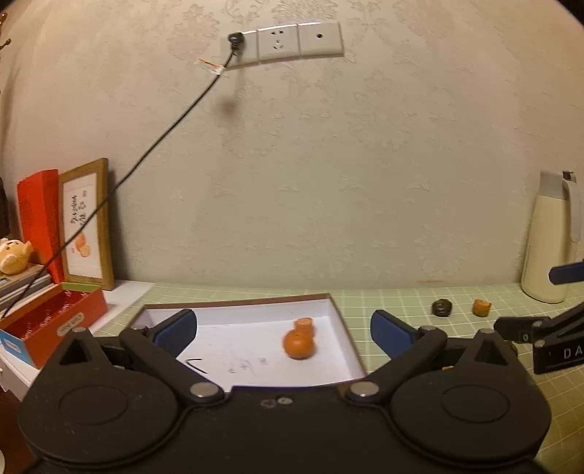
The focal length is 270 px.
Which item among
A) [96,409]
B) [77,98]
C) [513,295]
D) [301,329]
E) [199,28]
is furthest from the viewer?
[77,98]

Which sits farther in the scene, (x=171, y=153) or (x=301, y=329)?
(x=171, y=153)

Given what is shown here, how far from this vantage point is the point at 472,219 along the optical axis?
486 millimetres

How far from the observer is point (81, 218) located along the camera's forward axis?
0.604m

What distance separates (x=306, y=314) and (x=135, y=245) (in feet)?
1.643

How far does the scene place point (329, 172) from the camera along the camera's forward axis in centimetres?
52.2

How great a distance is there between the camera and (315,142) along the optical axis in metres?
0.510

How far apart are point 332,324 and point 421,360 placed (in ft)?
1.178

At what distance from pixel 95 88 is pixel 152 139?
0.320 m

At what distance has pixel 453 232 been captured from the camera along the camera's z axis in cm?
50.3

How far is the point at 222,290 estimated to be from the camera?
1.872 ft

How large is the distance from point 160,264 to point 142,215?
0.448ft

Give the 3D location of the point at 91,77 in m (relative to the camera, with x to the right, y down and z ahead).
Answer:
(-0.597, -0.512, 0.542)

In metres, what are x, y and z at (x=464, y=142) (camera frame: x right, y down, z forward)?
(0.367, -0.215, 0.446)

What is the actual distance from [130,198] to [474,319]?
0.815 metres

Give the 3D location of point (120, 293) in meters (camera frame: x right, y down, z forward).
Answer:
(-0.421, 0.120, 0.589)

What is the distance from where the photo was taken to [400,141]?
0.477 meters

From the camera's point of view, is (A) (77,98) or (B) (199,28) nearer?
(B) (199,28)

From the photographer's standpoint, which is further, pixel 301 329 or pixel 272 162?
pixel 272 162

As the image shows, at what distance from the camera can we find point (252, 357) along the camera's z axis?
362mm

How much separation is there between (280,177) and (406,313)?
1.173 ft

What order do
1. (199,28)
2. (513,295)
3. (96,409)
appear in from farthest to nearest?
(199,28), (513,295), (96,409)

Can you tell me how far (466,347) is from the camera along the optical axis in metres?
0.079
